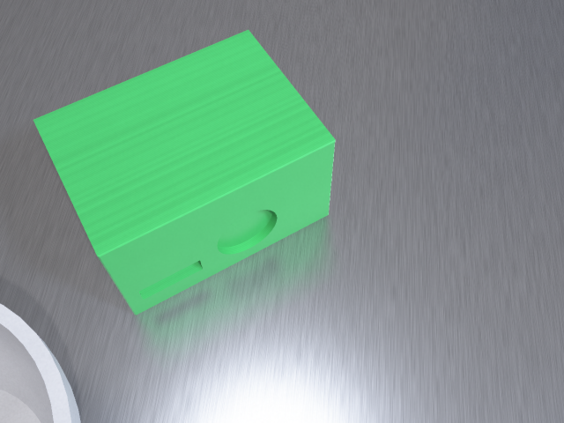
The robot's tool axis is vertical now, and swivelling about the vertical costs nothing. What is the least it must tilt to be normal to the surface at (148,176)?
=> 0°.
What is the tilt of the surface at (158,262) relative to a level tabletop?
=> 90°.
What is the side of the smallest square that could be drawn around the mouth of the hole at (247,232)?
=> 27 mm.
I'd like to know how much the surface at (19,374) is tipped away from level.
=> 62°.
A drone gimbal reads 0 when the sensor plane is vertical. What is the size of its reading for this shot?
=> 59°.
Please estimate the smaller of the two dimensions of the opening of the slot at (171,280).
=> 8 mm.
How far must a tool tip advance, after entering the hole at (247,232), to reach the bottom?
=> 4 mm.
